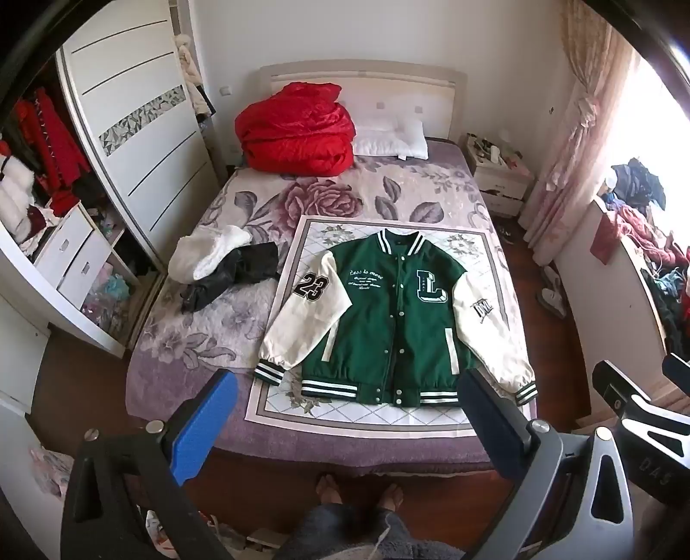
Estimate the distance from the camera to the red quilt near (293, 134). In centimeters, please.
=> 111.8
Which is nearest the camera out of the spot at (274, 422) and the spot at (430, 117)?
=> spot at (274, 422)
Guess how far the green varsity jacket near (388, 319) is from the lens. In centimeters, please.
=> 86.9
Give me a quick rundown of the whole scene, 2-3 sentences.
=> A bedroom seen from above the foot of a bed, with a jacket laid flat on a patterned mat and other clothes and bedding around it. There's an open wardrobe on the left, and a curtained window with a pile of clothes on the ledge on the right. Dark gripper jaws show at the bottom, along with someone's bare feet on the wood floor.
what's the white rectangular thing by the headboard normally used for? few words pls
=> resting your head on
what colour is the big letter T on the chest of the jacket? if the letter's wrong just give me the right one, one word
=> L
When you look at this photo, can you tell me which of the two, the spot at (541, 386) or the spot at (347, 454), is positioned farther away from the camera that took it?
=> spot at (541, 386)
